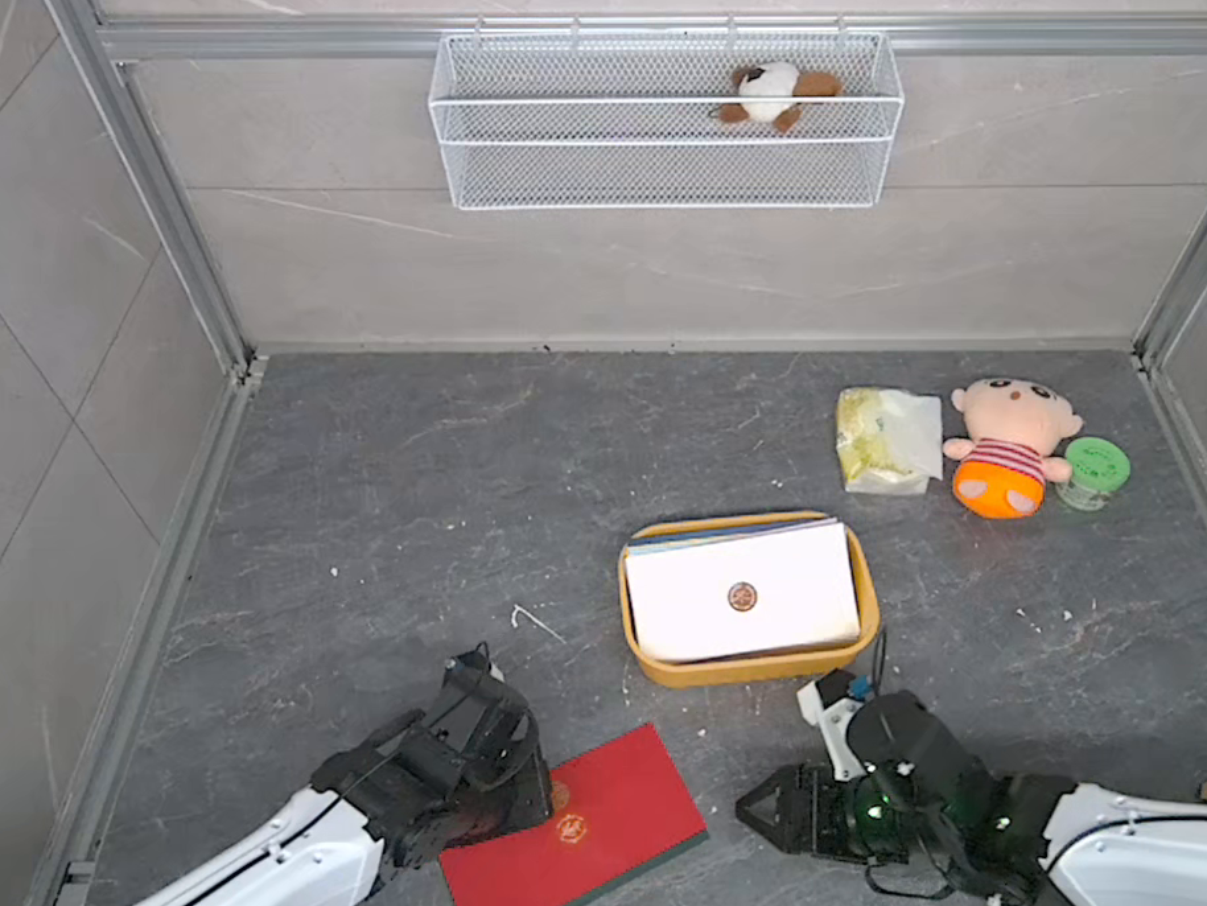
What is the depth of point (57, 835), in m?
0.903
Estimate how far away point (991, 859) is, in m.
0.636
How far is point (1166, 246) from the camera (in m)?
1.145
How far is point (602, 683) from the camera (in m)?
0.945
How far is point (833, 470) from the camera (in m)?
1.105
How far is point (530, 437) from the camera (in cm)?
114.0
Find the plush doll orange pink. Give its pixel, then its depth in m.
(1005, 462), 1.043 m
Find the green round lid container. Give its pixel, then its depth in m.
(1100, 468), 1.049 m
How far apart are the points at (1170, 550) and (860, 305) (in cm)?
44.7
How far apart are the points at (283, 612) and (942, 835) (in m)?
0.674
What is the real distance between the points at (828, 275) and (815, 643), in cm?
46.7
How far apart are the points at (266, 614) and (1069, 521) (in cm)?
86.8
